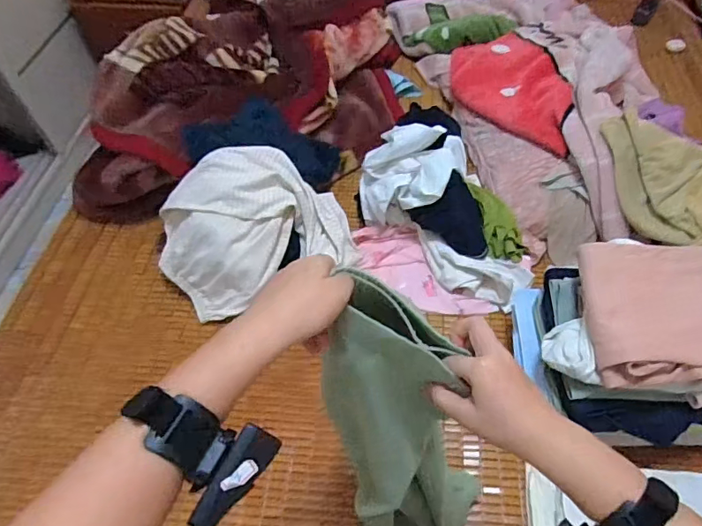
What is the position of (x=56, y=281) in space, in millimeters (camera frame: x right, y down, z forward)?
(-627, 39, 1127)

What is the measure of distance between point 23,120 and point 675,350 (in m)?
2.181

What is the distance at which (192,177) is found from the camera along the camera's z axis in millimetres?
997

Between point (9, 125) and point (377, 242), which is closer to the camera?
point (377, 242)

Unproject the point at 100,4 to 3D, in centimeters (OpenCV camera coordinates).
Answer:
(-95.9, -99.6, 201.2)

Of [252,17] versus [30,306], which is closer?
[30,306]

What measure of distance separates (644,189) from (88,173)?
120.4 cm

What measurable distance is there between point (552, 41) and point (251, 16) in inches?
31.48

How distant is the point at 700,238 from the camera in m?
0.916

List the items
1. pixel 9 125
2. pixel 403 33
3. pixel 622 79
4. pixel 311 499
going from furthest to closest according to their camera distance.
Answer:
pixel 9 125 > pixel 403 33 > pixel 622 79 > pixel 311 499

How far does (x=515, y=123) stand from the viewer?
1197 mm

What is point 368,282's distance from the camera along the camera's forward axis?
1.426ft

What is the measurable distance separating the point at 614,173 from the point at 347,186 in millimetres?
620

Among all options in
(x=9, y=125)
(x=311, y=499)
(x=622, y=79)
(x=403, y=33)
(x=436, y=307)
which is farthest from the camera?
(x=9, y=125)

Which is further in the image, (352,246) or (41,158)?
(41,158)

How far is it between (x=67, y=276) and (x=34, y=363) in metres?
0.204

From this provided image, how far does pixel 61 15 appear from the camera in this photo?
6.423 ft

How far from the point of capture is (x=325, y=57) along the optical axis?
128.5 cm

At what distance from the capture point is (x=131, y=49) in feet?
4.051

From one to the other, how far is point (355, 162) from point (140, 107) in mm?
500

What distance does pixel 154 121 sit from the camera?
43.20 inches

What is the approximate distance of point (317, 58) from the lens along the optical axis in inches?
50.75

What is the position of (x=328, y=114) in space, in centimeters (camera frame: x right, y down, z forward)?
(-5.6, -37.9, 127.4)
